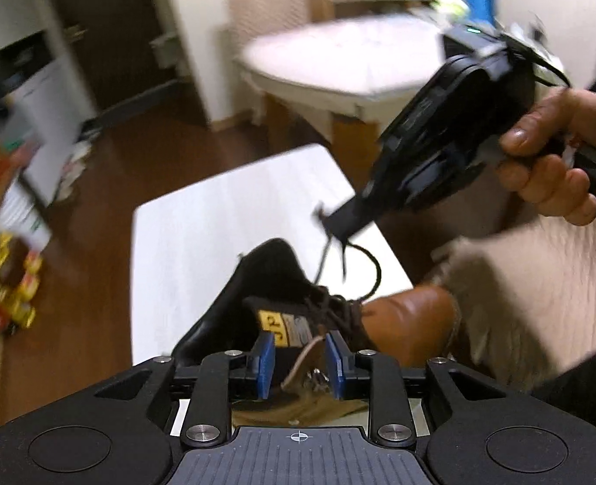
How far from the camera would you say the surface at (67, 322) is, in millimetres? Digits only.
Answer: 1255
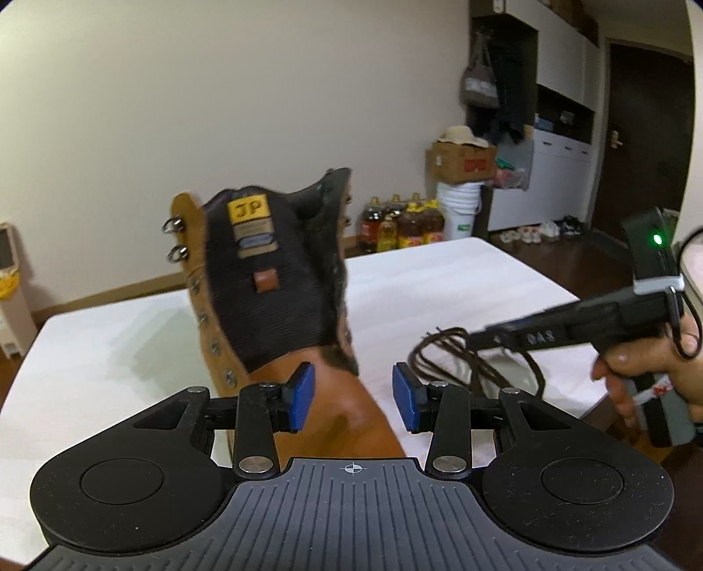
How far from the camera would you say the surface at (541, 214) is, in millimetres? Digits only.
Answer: 2509
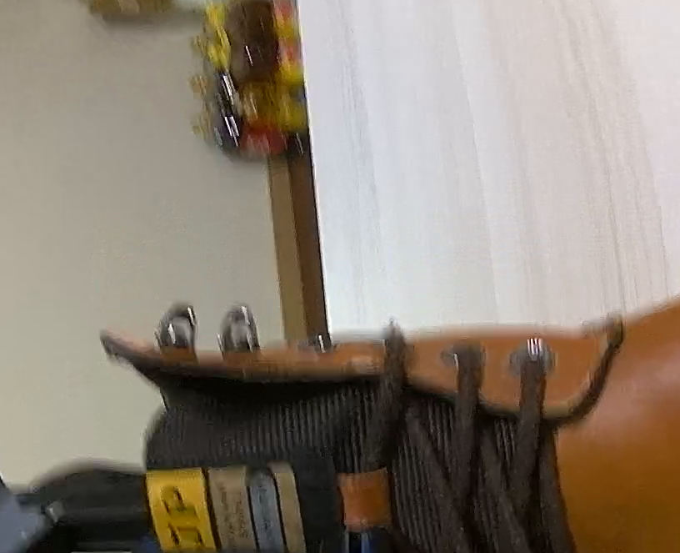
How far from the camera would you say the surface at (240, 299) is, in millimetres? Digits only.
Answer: 1958
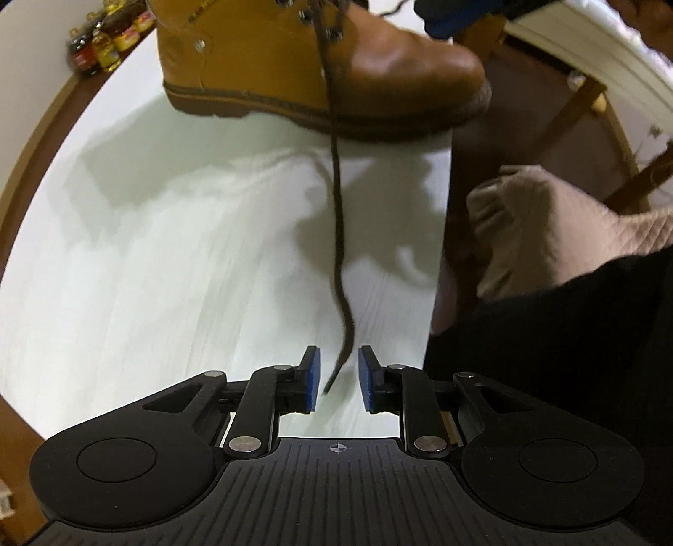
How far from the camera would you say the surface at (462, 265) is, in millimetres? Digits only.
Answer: 961
